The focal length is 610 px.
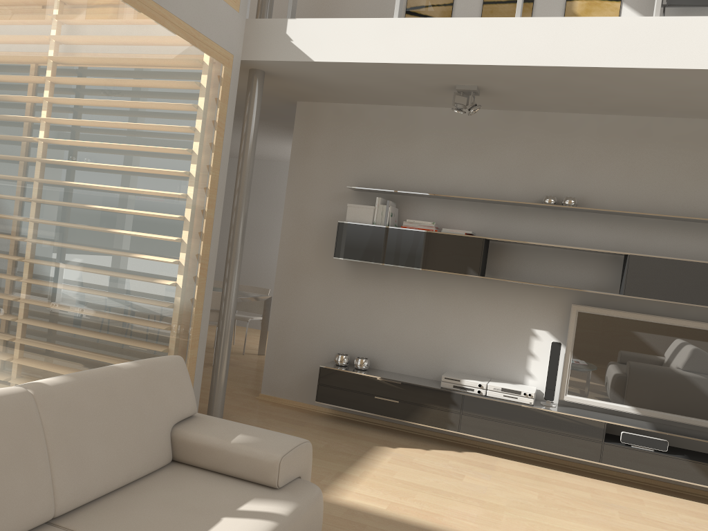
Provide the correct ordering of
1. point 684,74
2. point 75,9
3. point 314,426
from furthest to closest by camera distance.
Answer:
point 314,426 → point 684,74 → point 75,9

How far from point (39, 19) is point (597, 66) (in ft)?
9.89

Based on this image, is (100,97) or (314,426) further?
(314,426)

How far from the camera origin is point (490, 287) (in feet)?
16.1

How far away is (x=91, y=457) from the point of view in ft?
7.11

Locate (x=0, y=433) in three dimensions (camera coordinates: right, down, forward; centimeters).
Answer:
(-108, 51, 187)

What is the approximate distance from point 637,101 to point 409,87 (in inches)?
62.9

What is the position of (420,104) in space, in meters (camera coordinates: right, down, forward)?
(0.55, -1.33, 5.07)

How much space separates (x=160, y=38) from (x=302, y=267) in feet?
7.85

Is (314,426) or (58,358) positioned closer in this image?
(58,358)

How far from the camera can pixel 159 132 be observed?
12.1 ft

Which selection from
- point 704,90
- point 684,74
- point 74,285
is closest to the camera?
point 74,285

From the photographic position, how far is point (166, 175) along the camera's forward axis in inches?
150

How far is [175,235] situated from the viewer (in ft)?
13.1

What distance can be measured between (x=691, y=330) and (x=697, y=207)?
892 mm

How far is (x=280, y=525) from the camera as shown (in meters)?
2.22

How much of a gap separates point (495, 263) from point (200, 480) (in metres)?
3.12

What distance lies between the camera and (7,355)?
2.88 metres

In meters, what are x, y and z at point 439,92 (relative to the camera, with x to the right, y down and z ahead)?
(0.65, -1.31, 4.65)

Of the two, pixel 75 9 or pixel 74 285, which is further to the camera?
pixel 74 285

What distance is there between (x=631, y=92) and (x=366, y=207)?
6.81 ft

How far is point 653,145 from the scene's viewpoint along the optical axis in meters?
4.55

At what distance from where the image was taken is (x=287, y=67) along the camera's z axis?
4481 mm
